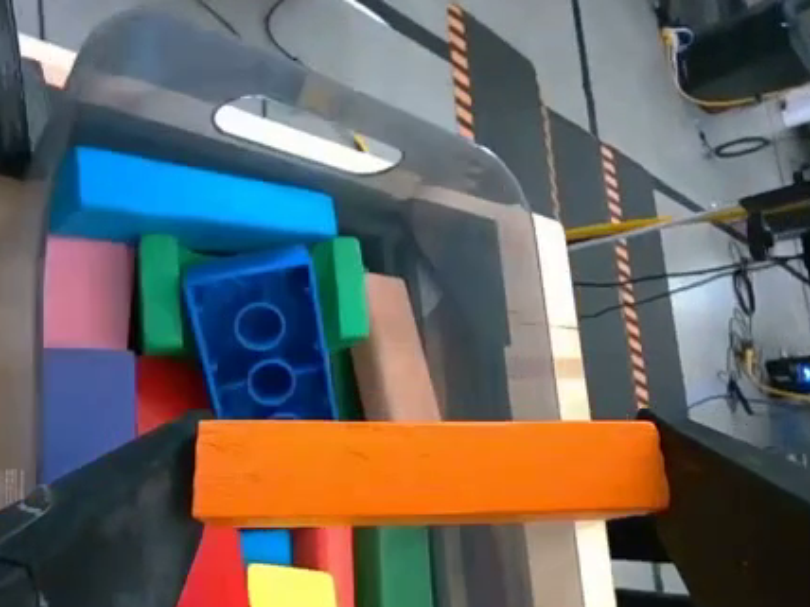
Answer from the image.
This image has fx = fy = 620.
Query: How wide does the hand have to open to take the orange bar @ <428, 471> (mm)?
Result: 15
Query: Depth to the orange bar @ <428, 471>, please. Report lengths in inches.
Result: 3.5
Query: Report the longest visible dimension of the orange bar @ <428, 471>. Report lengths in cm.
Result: 7.3
